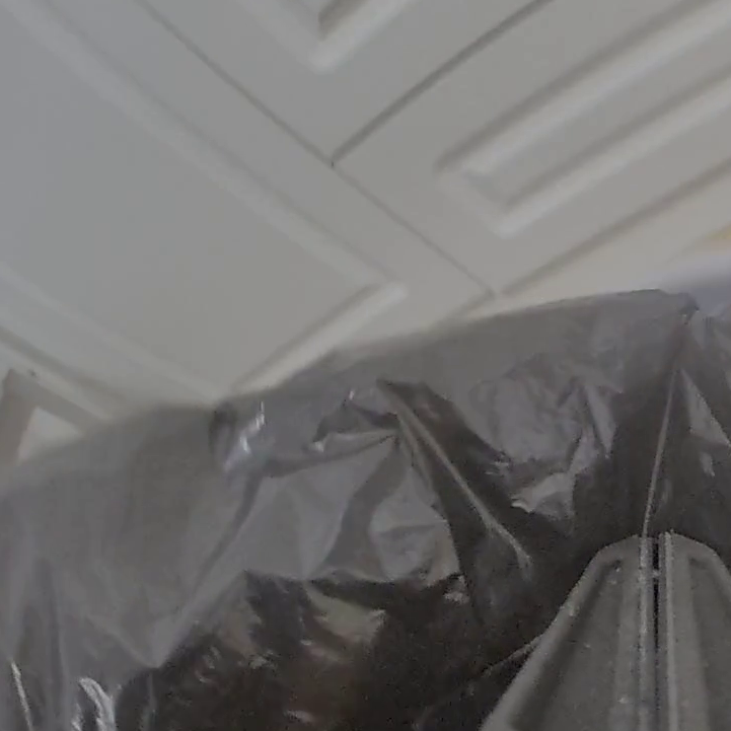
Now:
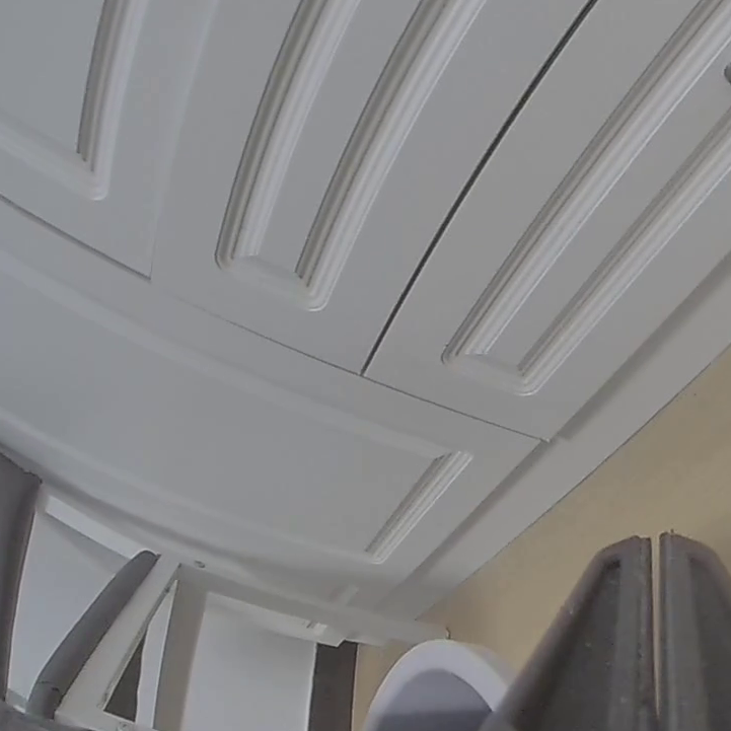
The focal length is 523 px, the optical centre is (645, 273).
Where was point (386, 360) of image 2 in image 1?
[369, 154]
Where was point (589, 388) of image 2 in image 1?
[562, 245]
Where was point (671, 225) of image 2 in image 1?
[715, 103]
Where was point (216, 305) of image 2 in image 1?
[193, 32]
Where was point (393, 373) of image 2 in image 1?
[369, 172]
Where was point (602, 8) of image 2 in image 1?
out of view
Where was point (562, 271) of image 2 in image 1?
[601, 111]
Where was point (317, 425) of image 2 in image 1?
[247, 217]
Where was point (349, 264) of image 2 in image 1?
[386, 26]
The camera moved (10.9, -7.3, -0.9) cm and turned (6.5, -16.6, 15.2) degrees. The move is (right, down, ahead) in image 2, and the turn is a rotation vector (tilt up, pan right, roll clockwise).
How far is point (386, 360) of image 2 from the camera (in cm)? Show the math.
Match in image 1: (369, 154)
Lens distortion: too large to triangulate
Depth ≈ 39.4 cm
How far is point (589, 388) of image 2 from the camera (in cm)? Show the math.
Match in image 1: (562, 245)
Lens distortion: small
Corrected for the turn = (562, 245) rotated by (-6.5, 16.6, -15.2) degrees = (716, 307)
Parallax in x = 716 - 589 = 127 px
Pixels from centre = 716 - 645 = 71 px
Depth = (focal length · move right - pixels from centre · move ahead) / parallax = (523 · 10.9 - 71 · (-0.9)) / 127 = (5700.7 - (-63.9)) / 127 = 5764.6 / 127 = 45.4 cm
